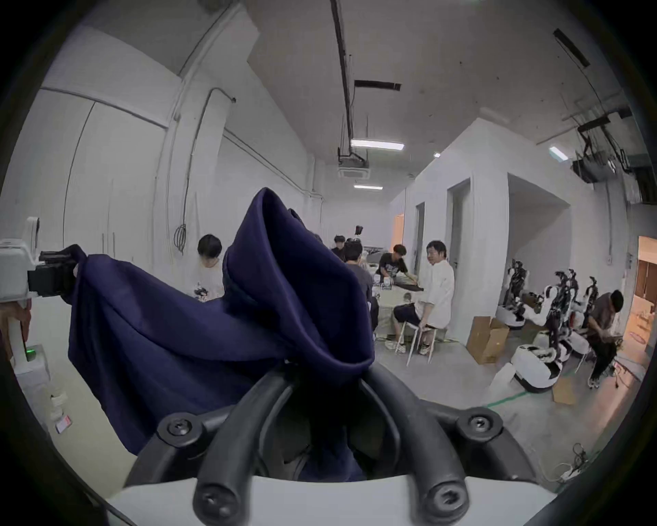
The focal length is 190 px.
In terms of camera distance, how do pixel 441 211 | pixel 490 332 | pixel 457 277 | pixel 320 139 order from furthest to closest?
1. pixel 320 139
2. pixel 441 211
3. pixel 457 277
4. pixel 490 332

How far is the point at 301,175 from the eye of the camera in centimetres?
791.3

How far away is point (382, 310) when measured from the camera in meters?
2.267

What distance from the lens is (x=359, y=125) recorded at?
5.596m

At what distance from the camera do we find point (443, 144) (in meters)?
5.525

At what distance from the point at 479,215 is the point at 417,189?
2987 mm

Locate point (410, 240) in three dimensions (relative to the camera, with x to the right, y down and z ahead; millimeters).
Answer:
(2394, -687, 5370)

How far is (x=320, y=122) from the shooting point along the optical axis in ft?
18.238

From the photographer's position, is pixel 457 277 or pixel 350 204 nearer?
pixel 457 277

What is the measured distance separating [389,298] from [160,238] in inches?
111.48

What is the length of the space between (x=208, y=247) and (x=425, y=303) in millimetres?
1900

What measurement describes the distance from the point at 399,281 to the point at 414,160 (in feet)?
21.719

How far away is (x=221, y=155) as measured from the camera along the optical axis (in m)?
3.020

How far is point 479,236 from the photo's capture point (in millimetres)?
2003

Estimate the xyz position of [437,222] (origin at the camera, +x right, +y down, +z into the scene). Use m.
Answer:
(2.121, -0.802, 3.357)

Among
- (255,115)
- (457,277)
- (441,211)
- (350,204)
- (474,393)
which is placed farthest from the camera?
(350,204)

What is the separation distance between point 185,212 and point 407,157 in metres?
8.405

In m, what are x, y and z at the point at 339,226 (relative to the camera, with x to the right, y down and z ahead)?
(0.486, -1.702, 8.723)

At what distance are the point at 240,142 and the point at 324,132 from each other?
409.1cm

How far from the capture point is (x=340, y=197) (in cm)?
853.8

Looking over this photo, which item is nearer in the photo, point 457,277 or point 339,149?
point 457,277

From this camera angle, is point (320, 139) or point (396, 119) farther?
point (320, 139)

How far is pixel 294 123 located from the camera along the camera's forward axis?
5738 millimetres
